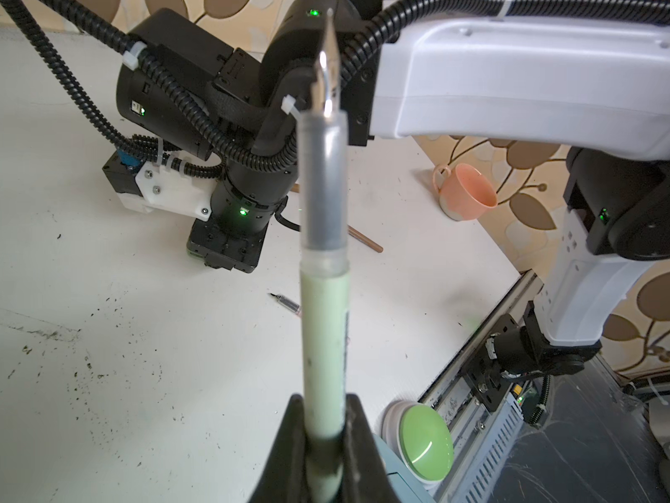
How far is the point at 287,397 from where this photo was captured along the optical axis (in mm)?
315

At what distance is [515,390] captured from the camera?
47.6 centimetres

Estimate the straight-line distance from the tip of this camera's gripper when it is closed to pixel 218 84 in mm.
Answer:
175

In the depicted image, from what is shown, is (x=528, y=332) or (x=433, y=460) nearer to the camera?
(x=433, y=460)

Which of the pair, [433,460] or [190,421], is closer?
[190,421]

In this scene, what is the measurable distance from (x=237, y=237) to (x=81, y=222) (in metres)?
0.20

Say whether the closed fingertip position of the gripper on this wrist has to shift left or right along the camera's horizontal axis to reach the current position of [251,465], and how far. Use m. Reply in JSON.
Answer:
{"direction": "left", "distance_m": 0.078}

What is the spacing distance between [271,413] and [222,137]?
0.862 ft

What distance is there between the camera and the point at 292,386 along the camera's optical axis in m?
0.32

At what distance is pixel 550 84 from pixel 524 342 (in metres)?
0.40

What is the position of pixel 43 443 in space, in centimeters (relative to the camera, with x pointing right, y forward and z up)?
(-23.5, 21.6, -14.4)

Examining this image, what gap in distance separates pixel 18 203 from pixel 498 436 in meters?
0.66

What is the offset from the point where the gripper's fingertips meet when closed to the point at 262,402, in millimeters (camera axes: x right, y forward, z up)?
(-75, 207, -102)

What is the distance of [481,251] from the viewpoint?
0.64m

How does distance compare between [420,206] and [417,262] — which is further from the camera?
[420,206]

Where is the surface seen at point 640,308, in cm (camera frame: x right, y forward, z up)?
(62.2, 59.3, -10.8)

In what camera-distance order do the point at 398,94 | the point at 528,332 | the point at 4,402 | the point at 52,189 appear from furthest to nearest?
the point at 528,332 > the point at 52,189 > the point at 4,402 > the point at 398,94

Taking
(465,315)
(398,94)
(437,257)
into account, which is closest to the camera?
(398,94)

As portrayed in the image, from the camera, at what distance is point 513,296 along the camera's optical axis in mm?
611

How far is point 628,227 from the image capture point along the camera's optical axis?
0.20 m

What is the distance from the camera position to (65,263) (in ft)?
0.91

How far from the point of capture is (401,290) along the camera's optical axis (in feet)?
1.55

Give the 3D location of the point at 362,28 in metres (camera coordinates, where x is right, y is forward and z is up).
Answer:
(0.013, 0.136, 0.101)

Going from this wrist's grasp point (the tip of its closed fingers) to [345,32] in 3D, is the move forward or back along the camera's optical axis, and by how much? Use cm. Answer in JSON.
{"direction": "forward", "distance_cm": 4.3}

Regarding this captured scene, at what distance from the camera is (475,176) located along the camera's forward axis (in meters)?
0.64

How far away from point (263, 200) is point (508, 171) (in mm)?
679

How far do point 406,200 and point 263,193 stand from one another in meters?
0.45
